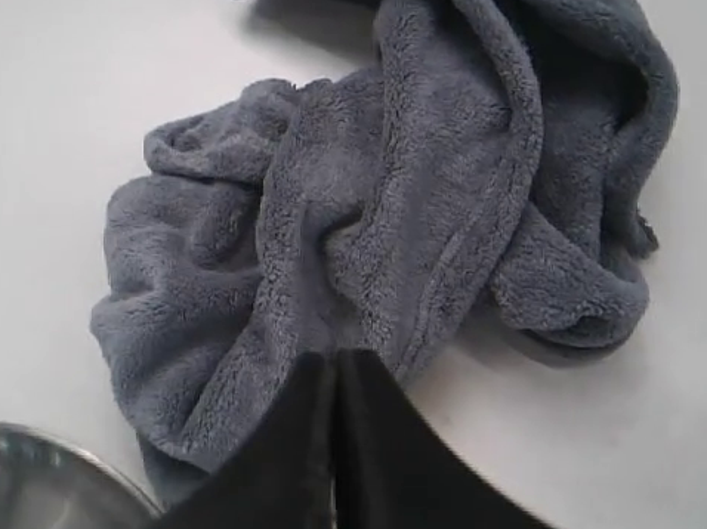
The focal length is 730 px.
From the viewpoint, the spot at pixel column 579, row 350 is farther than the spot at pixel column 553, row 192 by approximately 4.6 cm.
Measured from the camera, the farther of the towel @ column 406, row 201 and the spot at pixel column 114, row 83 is the spot at pixel column 114, row 83.
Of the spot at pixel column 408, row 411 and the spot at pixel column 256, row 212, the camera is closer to the spot at pixel column 408, row 411.
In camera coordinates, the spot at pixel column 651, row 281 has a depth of 35.9 cm.
